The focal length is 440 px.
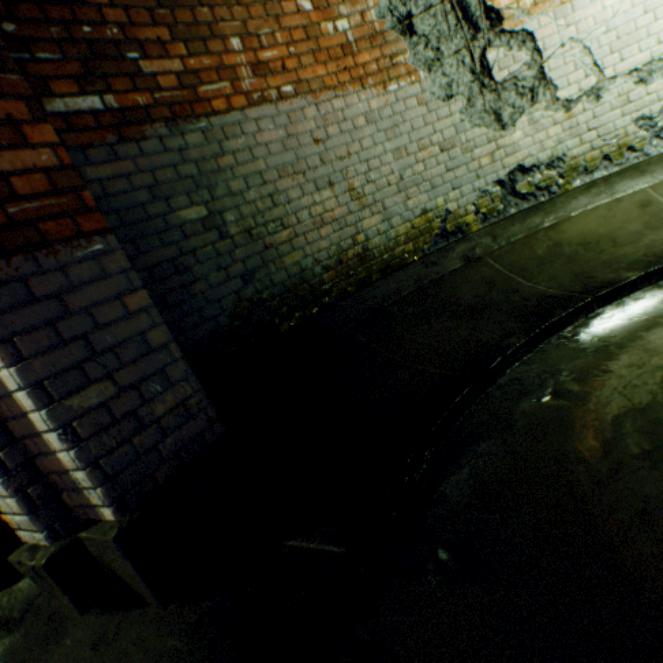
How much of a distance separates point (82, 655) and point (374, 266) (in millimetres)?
3421

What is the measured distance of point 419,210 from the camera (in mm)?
4357

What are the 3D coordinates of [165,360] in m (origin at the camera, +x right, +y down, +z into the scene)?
(-0.79, 0.15, 2.16)

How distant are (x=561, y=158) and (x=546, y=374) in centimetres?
287

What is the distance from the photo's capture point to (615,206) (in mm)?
4190

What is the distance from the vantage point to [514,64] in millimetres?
4233

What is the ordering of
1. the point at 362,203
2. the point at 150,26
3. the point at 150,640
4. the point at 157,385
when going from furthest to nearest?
the point at 362,203 > the point at 150,26 > the point at 157,385 > the point at 150,640

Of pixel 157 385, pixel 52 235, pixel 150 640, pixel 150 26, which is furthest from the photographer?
pixel 150 26

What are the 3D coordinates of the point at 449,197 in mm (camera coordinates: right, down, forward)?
(1206, -1336, 4434)

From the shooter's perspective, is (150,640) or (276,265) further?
(276,265)

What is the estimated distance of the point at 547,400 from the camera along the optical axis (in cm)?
234

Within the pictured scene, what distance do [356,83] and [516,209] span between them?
1993 mm

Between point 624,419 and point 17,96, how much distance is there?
2954 millimetres

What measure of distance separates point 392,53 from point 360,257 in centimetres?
182

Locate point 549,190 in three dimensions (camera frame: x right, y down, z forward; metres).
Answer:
(2.27, -1.45, 4.49)

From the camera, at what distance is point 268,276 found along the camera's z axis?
3.58m

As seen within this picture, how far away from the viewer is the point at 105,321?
6.53 ft

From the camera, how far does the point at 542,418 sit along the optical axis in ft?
7.24

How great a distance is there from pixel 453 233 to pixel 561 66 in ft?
5.93

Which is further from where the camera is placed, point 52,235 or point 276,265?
point 276,265

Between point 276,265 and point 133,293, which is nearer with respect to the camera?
point 133,293

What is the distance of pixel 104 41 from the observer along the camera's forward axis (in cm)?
294

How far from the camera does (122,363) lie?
6.56 ft
